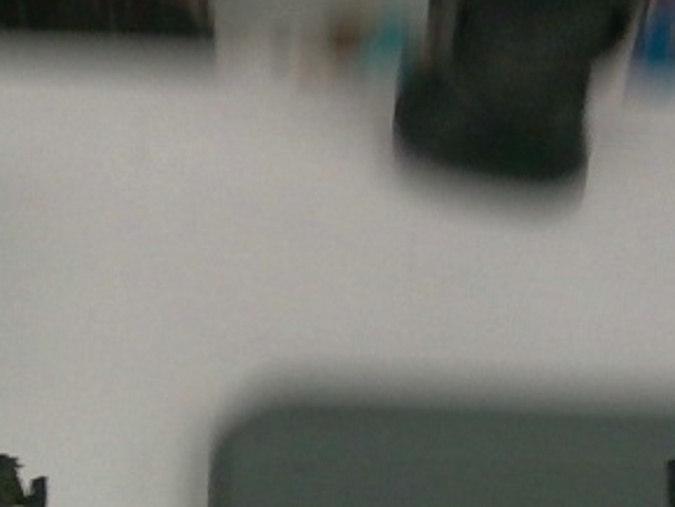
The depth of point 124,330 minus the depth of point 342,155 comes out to -4 in.
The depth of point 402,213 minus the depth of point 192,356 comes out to 3 in.
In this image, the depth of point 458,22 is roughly 16 in.
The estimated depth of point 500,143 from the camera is 17 in.
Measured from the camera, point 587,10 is 16 in away.
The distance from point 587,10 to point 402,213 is 5 in.
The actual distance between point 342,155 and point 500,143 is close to 3 in.
